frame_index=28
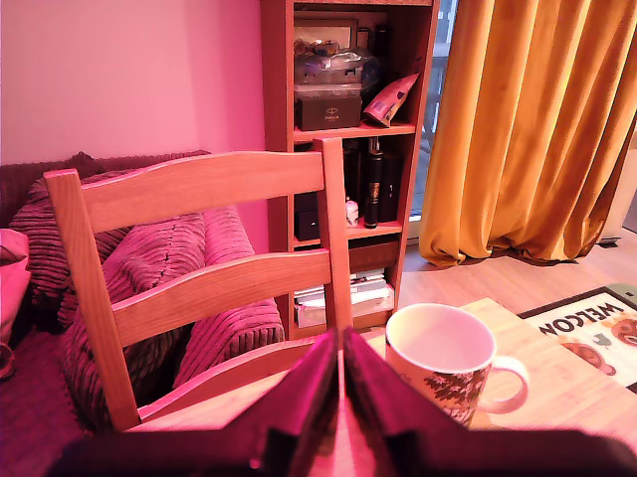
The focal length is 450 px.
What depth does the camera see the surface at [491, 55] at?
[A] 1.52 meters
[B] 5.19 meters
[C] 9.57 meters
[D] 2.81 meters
A
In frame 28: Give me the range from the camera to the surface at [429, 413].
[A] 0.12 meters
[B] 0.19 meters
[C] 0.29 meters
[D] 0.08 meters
D
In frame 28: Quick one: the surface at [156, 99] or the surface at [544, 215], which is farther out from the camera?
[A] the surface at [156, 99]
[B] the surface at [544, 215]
B
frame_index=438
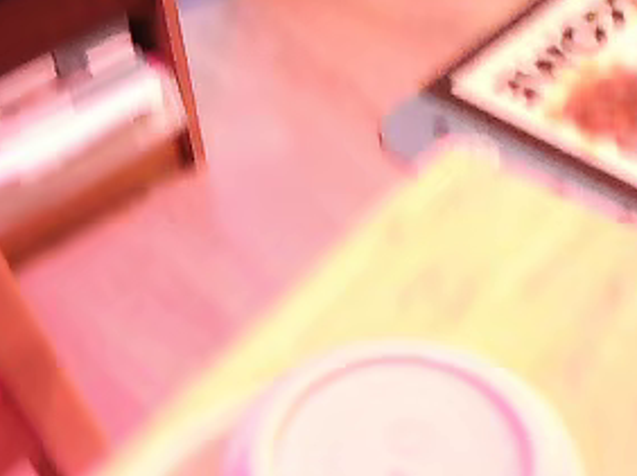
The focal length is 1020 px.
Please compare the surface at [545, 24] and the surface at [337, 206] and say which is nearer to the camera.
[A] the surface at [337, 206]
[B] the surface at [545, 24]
A
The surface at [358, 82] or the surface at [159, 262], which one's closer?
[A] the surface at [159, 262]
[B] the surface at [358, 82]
A
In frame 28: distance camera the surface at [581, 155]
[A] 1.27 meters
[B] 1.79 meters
B
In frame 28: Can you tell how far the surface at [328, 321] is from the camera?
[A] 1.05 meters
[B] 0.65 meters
B
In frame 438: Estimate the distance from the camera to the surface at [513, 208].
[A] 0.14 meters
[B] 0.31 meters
B
